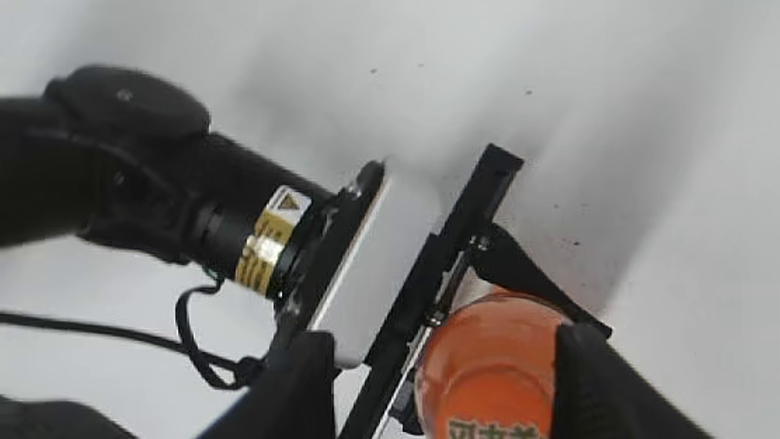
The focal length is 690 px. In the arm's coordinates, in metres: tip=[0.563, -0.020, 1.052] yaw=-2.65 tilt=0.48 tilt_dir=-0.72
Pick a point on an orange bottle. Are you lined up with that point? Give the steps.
Orange bottle: at (484, 382)
Where the gripper would land: (482, 336)
Error right in the picture: about 0.003 m
Error up in the picture: about -0.007 m
Picture right, in the arm's axes = (cos(yaw), sin(yaw)) = (cos(-2.65), sin(-2.65)) = (-0.882, -0.472)
Picture up, in the arm's axes = (-sin(yaw), cos(yaw)) = (0.472, -0.882)
Move = error right * picture right + error up * picture up = 0.003 * (-0.882, -0.472) + (-0.007) * (0.472, -0.882) = (-0.006, 0.005) m
Goal = tip + move = (0.563, -0.020) + (-0.006, 0.005) = (0.557, -0.015) m
Length of the move = sqrt((-0.006)^2 + 0.005^2) = 0.008 m
Lined up (within 0.02 m)? 0.008 < 0.02, so yes
